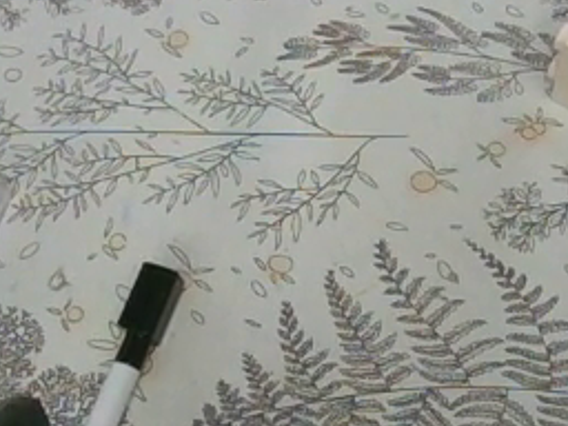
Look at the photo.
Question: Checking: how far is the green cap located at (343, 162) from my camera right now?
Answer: no green cap in this image

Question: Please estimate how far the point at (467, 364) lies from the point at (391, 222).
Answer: 5.5 cm

